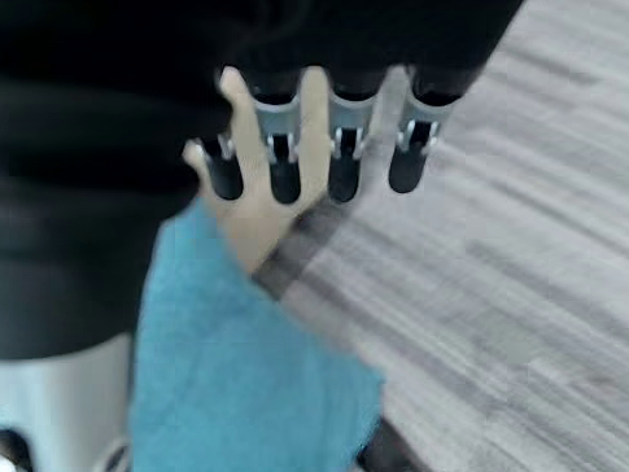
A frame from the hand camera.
sensor-to-spot at 446,0 distance	2.7 inches
the spot at 192,331 depth value	10.2 inches
est. distance the spot at 39,240 to the spot at 431,75	3.3 inches
